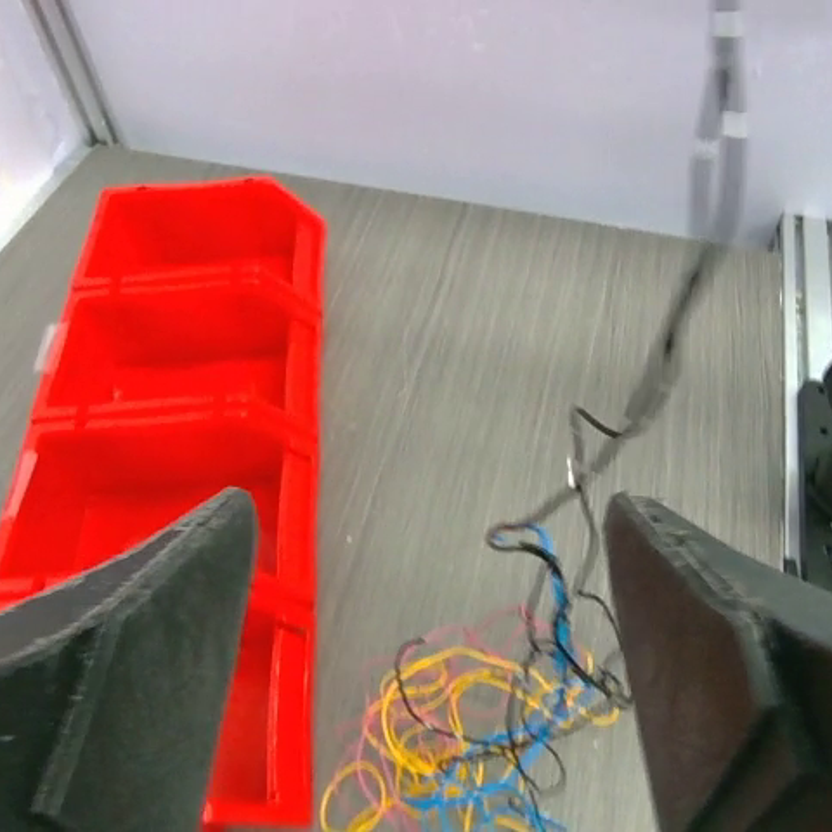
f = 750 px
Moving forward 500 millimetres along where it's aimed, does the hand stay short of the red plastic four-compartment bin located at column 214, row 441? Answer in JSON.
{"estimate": false}
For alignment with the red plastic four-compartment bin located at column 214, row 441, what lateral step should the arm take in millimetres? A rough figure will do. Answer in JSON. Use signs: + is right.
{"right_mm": -157}
